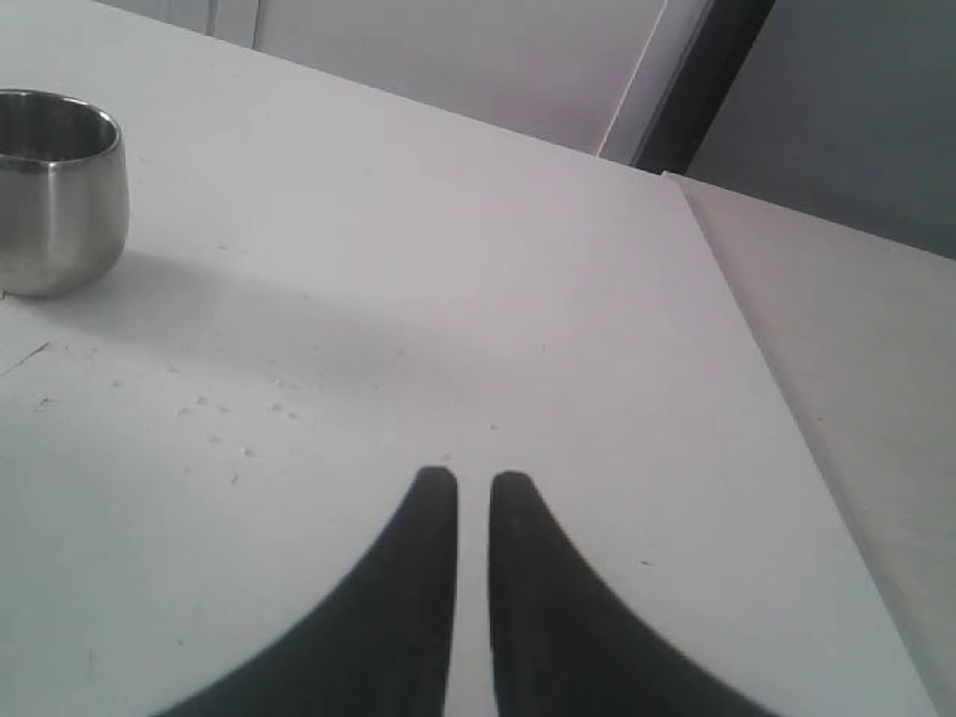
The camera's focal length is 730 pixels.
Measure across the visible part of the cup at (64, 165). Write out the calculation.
Real span: about 9.5 cm
Edges: (64, 96), (64, 292)
Span in pixels = 292 - 96 = 196 px
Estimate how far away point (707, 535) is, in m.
0.371
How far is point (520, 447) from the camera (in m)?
0.384
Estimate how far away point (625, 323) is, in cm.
51.5
